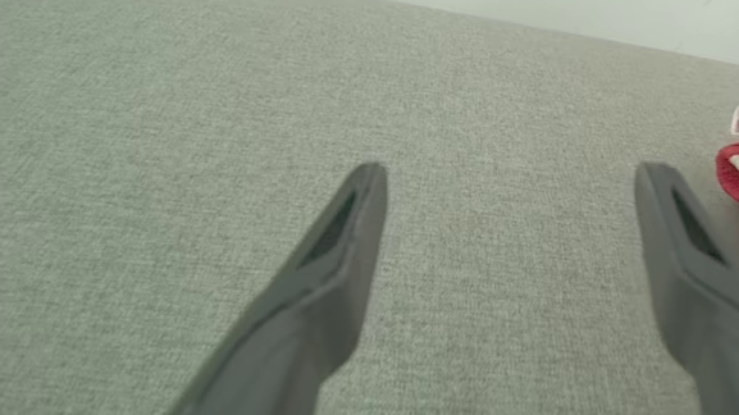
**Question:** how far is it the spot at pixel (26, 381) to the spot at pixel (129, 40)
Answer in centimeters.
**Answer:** Roughly 17.2cm.

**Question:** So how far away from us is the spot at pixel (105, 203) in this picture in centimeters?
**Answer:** Roughly 21.8cm.

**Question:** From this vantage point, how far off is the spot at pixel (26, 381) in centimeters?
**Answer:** Roughly 17.3cm.

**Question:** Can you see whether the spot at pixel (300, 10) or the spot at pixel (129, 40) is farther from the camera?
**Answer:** The spot at pixel (300, 10).

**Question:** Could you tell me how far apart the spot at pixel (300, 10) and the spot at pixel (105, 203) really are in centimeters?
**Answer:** Roughly 17.2cm.

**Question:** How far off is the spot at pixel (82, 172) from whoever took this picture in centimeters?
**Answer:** Roughly 22.8cm.

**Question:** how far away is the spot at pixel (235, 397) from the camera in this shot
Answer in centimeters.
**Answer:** Roughly 7.2cm.

